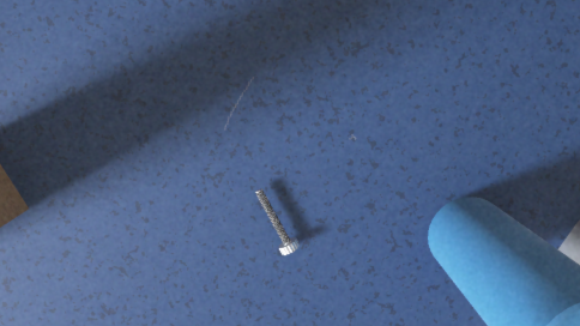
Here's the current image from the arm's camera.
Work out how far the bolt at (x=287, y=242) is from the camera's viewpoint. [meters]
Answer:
0.195 meters
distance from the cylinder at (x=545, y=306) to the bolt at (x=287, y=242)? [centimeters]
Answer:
9.3 centimeters
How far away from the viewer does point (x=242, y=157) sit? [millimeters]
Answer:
194 millimeters
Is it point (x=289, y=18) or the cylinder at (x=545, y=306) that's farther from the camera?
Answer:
point (x=289, y=18)
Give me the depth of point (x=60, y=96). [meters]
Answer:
0.188 meters
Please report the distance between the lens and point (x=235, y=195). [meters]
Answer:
0.197 meters
